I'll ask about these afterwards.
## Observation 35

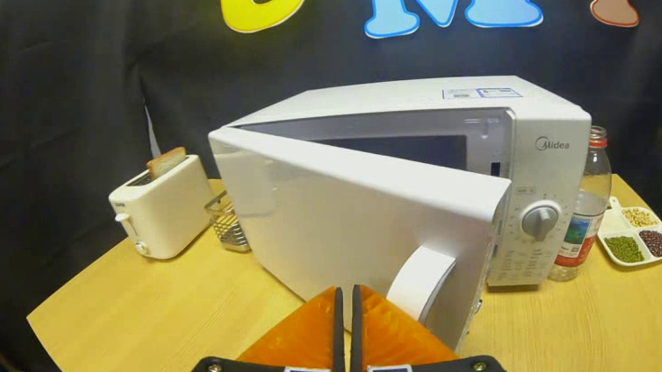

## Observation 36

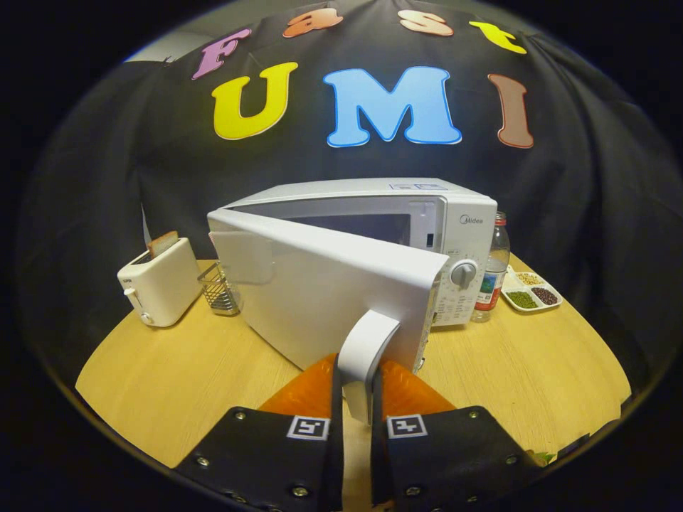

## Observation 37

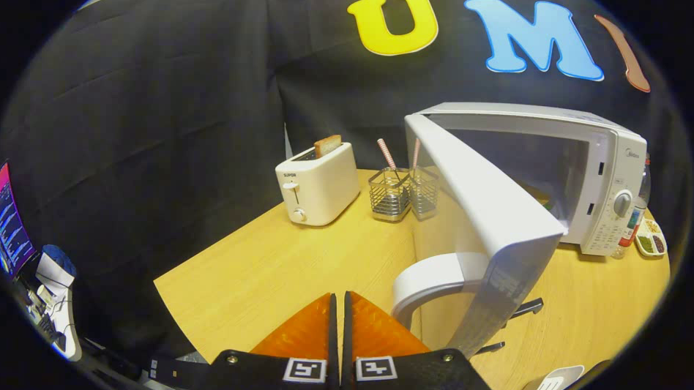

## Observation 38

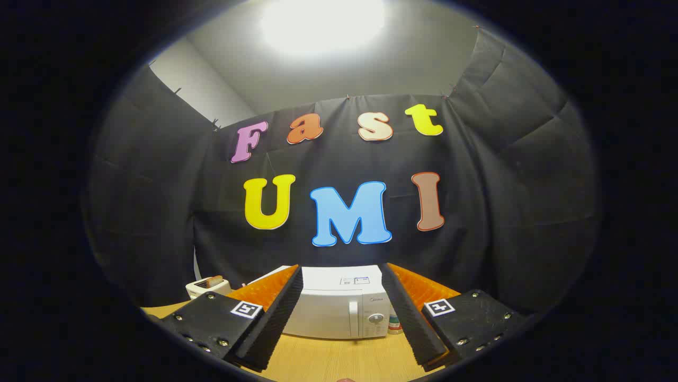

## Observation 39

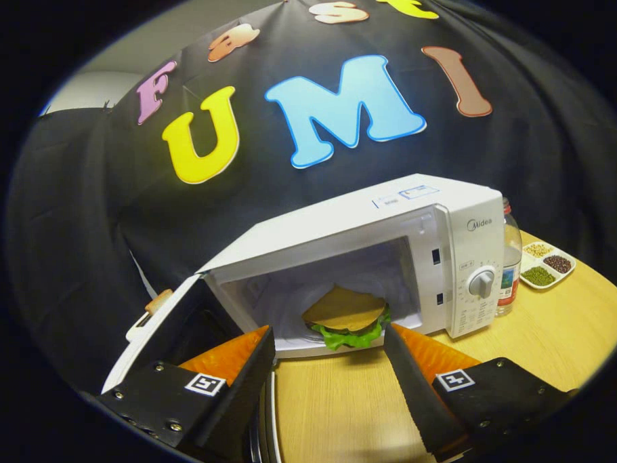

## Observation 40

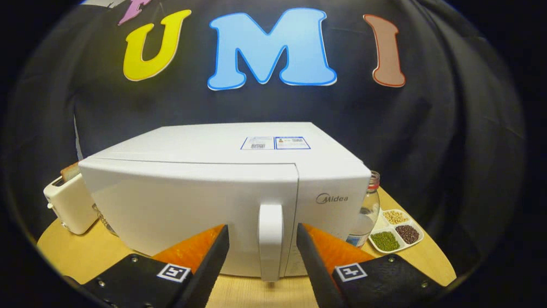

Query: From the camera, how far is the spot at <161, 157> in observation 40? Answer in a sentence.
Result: I'd estimate 165 mm.
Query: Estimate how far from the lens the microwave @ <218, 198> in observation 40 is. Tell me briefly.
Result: Approximately 139 mm.
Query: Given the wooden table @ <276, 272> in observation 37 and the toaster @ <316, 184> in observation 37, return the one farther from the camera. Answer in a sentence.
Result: The toaster, it's more distant.
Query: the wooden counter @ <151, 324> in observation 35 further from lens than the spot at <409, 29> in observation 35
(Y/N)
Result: N
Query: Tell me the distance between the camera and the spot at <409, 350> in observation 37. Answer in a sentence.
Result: Its depth is about 76 mm.
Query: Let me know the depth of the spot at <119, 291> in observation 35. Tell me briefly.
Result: Roughly 426 mm.
